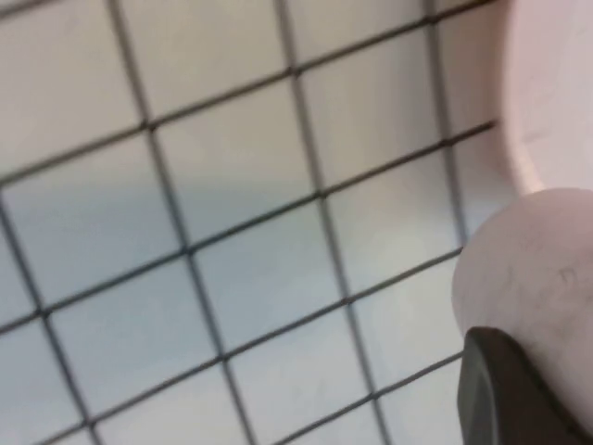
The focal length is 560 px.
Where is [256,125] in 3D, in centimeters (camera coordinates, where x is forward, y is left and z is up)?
(19.5, 1.5, 3.5)

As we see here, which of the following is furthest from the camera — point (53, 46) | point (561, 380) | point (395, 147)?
point (395, 147)

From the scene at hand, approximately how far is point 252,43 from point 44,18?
65mm

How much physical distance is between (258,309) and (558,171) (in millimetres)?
123

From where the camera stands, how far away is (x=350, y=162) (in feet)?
0.673

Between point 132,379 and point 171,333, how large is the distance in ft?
0.069

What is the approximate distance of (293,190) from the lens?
7.98 inches

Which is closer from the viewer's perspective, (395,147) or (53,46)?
(53,46)

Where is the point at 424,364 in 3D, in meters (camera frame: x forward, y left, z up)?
(0.227, -0.051, -0.055)

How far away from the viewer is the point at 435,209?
0.215 metres

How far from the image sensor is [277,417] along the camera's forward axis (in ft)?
0.710

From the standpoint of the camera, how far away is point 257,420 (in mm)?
214

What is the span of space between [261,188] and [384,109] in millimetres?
52

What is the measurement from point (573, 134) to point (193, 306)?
0.153 m

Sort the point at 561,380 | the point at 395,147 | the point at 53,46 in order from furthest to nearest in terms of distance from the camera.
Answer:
the point at 395,147 → the point at 53,46 → the point at 561,380

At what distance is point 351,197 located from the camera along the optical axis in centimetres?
20.8

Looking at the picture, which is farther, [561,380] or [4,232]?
[4,232]

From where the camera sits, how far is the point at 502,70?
196 mm

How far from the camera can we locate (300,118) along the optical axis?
0.197 m

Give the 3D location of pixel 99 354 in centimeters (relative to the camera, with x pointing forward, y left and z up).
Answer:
(19.8, 6.9, -4.4)

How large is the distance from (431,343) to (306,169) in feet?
0.287

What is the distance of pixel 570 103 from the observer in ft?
0.680

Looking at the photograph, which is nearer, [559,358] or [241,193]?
[559,358]
